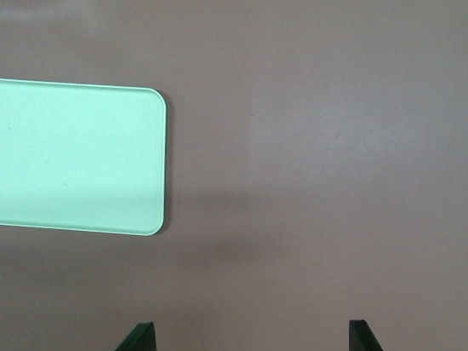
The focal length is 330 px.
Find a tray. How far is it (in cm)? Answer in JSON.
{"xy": [82, 146], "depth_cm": 59.9}
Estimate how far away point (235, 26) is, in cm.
56.4
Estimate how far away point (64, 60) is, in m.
0.584
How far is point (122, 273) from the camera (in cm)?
63.7
